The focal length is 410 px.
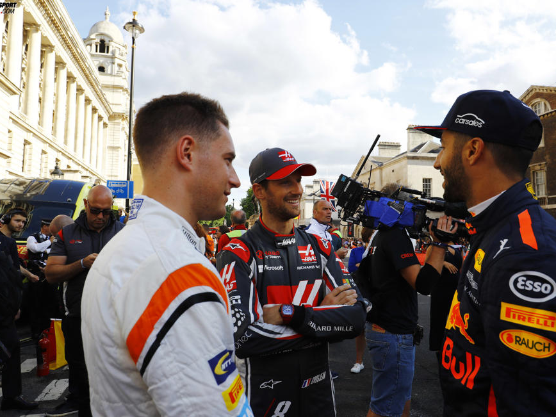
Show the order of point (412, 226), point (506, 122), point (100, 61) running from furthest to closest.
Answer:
point (100, 61)
point (412, 226)
point (506, 122)

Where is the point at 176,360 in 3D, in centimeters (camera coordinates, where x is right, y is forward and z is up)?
(-25, 102, -37)

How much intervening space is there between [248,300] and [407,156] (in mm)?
52276

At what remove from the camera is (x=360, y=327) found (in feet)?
8.04

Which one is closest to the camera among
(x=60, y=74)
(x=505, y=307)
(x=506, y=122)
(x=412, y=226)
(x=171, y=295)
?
(x=171, y=295)

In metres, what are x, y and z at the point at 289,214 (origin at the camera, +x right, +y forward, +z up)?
(0.08, 2.73, -0.04)

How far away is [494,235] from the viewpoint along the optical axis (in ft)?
5.26

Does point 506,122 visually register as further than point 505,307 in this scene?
Yes

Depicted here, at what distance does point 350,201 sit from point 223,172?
224cm

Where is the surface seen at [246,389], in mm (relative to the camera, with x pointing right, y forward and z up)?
(-172, 2312, -1006)

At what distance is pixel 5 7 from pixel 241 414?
108 ft

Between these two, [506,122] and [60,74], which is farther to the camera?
[60,74]

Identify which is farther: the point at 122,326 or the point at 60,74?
the point at 60,74

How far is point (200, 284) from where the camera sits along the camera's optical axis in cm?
110

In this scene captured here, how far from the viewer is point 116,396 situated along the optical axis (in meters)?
1.15

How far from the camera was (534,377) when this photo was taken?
1.28m

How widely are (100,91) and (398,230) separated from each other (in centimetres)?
5999

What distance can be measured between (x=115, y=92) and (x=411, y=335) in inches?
2923

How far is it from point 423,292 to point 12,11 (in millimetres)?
33542

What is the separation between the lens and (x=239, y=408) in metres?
1.10

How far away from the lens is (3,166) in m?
24.9

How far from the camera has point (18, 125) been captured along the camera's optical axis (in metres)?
29.8

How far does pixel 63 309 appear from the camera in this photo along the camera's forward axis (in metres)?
5.44
